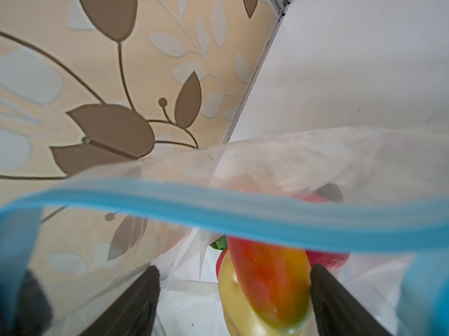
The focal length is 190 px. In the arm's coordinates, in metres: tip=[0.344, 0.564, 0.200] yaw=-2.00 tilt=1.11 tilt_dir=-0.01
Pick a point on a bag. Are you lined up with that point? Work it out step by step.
Bag: at (412, 189)
Going straight down, the gripper lands at: (256, 276)
Gap right in the picture ≈ 0.094 m
Gap up in the picture ≈ 0.075 m
Picture right, in the arm's axes = (cos(yaw), sin(yaw)) = (cos(-2.00), sin(-2.00)) = (-0.416, -0.909)
Picture up, in the arm's axes = (-sin(yaw), cos(yaw)) = (0.909, -0.416)
Move = gap right * picture right + gap up * picture up = 0.094 * (-0.416, -0.909) + 0.075 * (0.909, -0.416) = (0.029, -0.117) m
New position = tip + move = (0.344, 0.564) + (0.029, -0.117) = (0.373, 0.447) m
Distance to move = sqrt(0.029^2 + (-0.117)^2) = 0.121 m
Lined up (within 0.02 m)? 0.121 >= 0.02, so no
